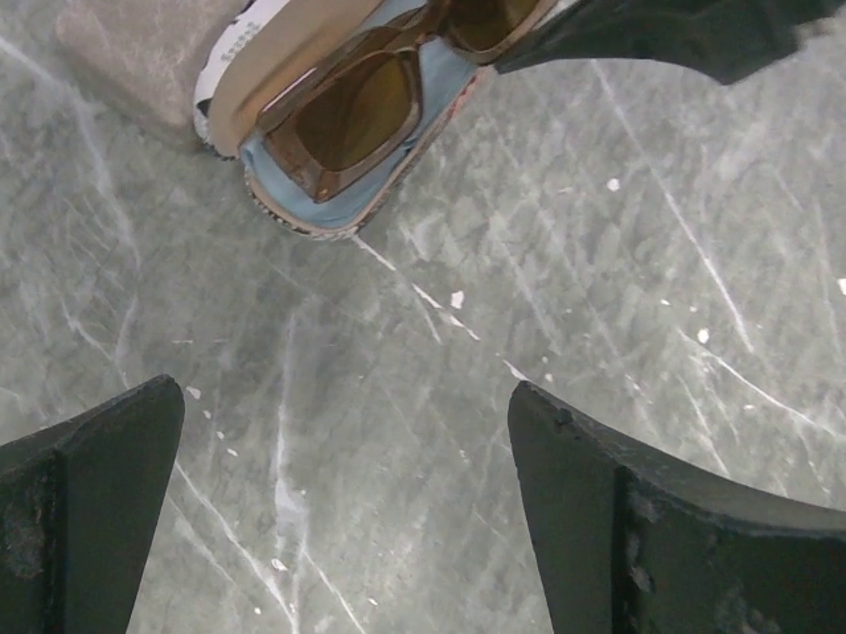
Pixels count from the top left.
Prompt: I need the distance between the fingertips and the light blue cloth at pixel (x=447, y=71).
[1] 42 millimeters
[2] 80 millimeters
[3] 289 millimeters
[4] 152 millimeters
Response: 4

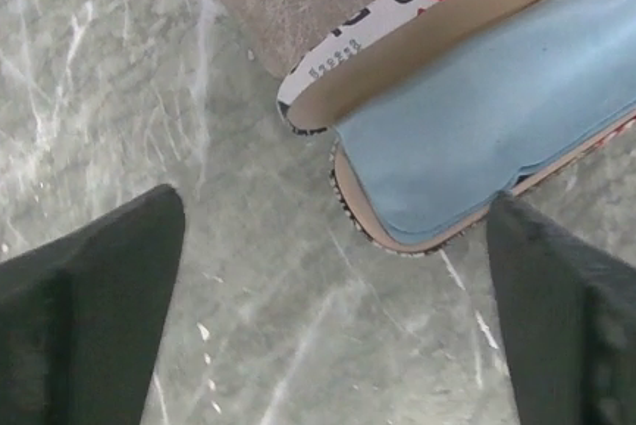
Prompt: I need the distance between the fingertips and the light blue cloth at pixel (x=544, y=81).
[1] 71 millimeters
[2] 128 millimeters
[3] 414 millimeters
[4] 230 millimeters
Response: 2

